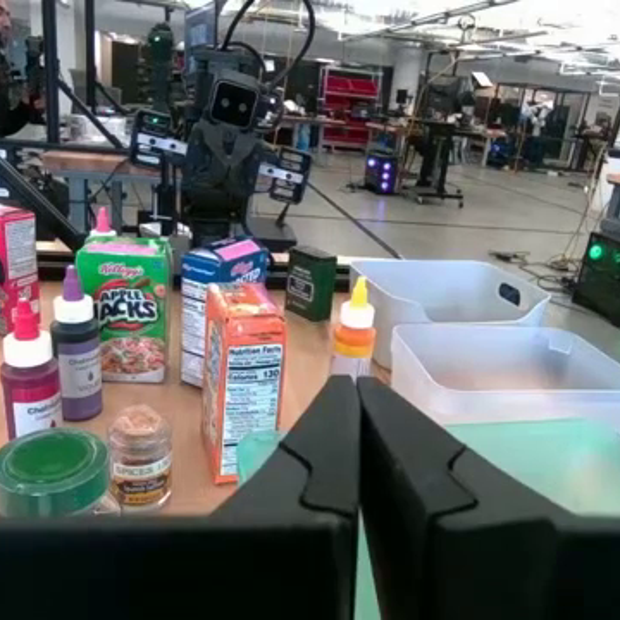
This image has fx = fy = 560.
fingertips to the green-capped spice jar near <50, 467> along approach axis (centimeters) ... 8.6
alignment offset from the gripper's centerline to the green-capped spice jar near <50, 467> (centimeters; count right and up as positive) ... -11.1, -8.0
